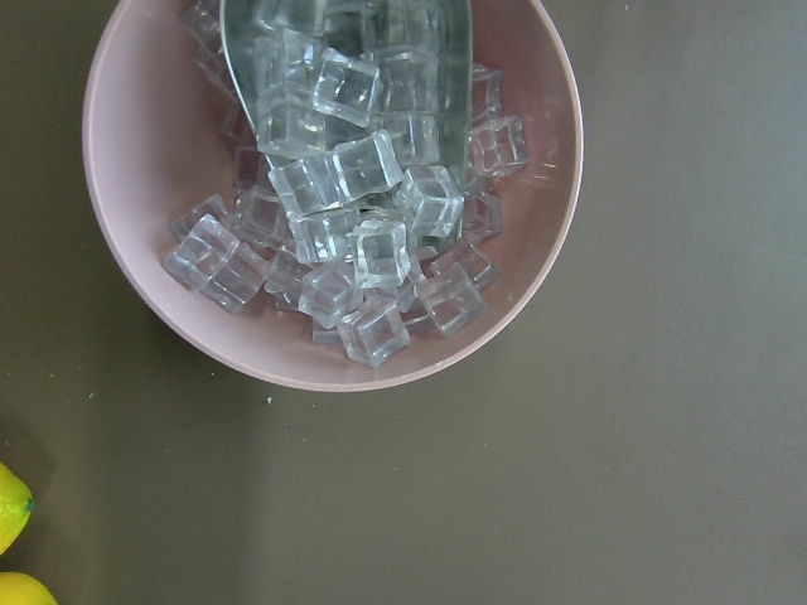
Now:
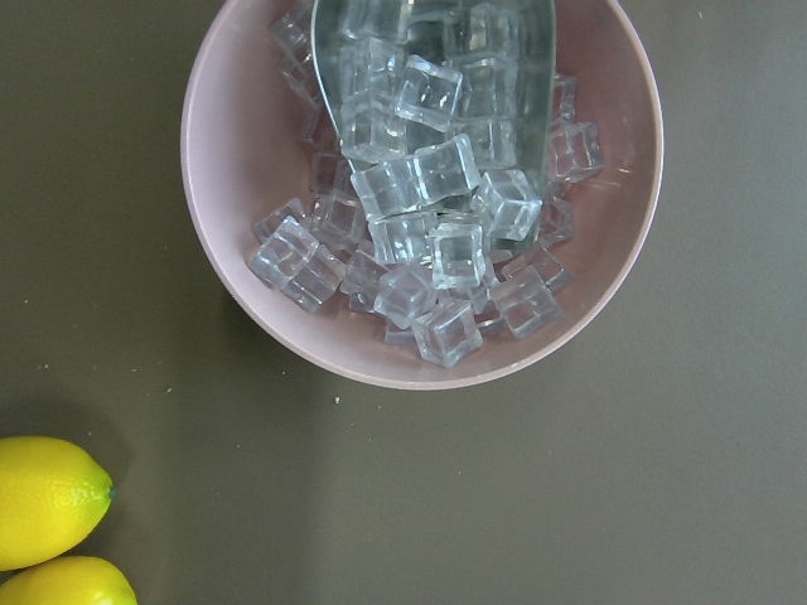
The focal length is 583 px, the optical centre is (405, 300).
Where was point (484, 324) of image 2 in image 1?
[412, 322]
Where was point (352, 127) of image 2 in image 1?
[268, 122]
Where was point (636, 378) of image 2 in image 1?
[567, 369]
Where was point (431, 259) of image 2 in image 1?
[354, 257]
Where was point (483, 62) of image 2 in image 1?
[403, 55]
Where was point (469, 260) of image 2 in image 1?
[392, 258]
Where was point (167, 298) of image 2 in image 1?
[85, 299]
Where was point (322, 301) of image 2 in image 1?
[245, 301]
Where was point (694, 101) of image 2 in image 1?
[620, 94]
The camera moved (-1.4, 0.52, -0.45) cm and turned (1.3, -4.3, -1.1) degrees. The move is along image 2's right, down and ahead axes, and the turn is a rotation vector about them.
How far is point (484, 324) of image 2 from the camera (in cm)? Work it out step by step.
In image 1: (412, 322)
Lens distortion: small
Without the rotation = (412, 322) rotated by (-1.3, 4.3, 1.1) degrees = (455, 336)
Shift in x = 455 − 484 = -29 px
Pixels from centre = 455 − 405 = 50 px
Depth = (focal length × move right − pixels from centre × move ahead) ÷ shift = (583 × (-1.4) − 50 × (-0.45)) ÷ (-29) = (-816.2 − (-22.5)) ÷ (-29) = -793.7 ÷ (-29) = 27.4 cm
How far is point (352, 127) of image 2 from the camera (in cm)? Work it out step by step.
In image 1: (268, 122)
Lens distortion: small
Without the rotation = (268, 122) rotated by (-1.3, 4.3, 1.1) degrees = (317, 137)
Shift in x = 317 − 352 = -35 px
Pixels from centre = 317 − 405 = -88 px
Depth = (focal length × move right − pixels from centre × move ahead) ÷ shift = (583 × (-1.4) − (-88) × (-0.45)) ÷ (-35) = (-816.2 − 39.6) ÷ (-35) = -855.8 ÷ (-35) = 24.5 cm
